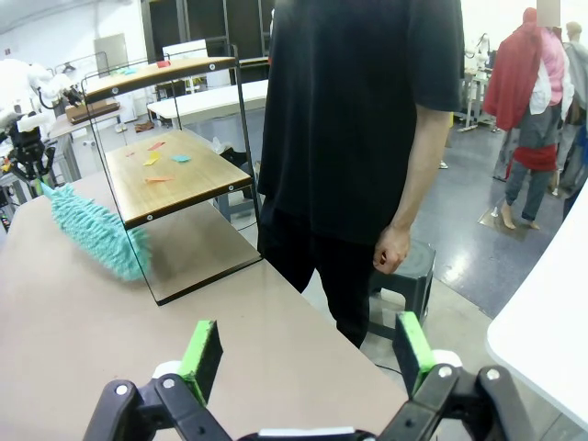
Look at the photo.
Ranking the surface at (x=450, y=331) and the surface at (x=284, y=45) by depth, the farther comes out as the surface at (x=450, y=331).
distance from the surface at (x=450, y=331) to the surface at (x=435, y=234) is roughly 0.82 meters
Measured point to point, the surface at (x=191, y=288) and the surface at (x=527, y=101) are 2.12 meters apart.
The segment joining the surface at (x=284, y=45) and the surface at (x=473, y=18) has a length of 4.93 meters.
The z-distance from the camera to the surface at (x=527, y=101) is 1.58 meters.
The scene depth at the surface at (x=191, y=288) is 0.53 meters.
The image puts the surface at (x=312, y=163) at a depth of 0.63 meters.
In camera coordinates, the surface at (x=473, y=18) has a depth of 3.69 meters.
